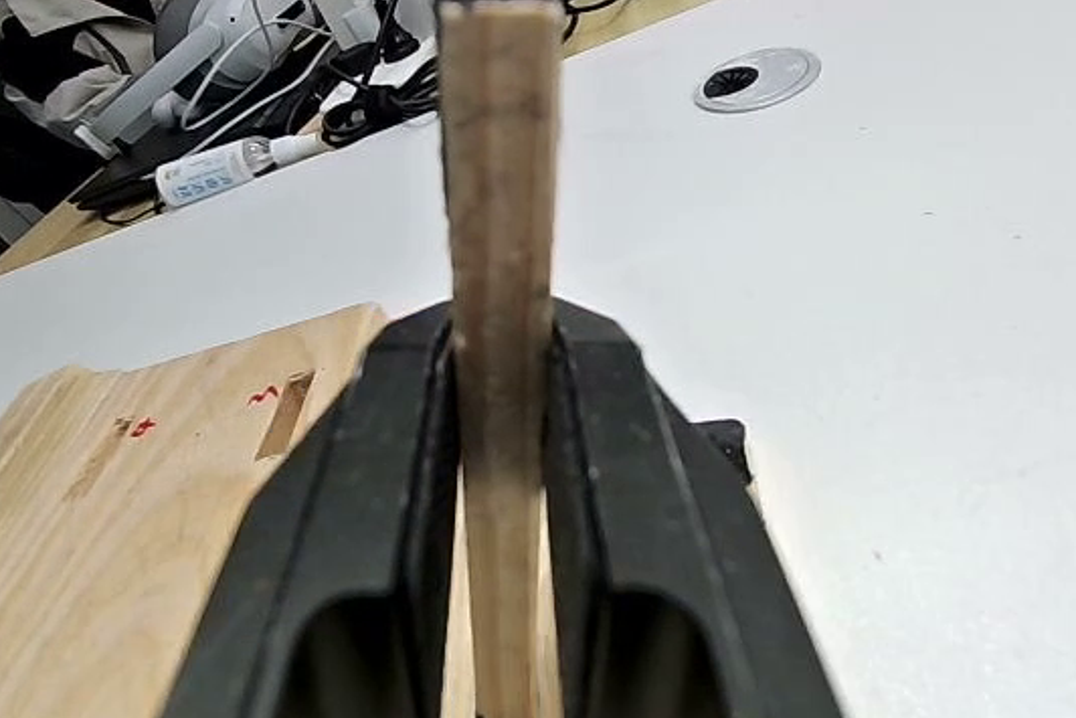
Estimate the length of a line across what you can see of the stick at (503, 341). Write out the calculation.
Real size ≈ 1.2 cm
Edge pixels: (452, 341), (549, 341)
Apparent size = 549 - 452 = 97 px
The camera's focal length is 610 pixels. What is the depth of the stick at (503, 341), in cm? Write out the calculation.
Distance from the camera = focal length × real size / apparent size = 610 × 1.2 / 97 = 7.5 cm
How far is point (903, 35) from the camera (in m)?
0.286
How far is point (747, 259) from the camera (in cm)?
21.9
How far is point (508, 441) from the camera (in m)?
0.083
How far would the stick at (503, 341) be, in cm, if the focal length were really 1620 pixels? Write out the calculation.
Distance from the camera = focal length × real size / apparent size = 1620 × 1.2 / 97 = 20.0 cm
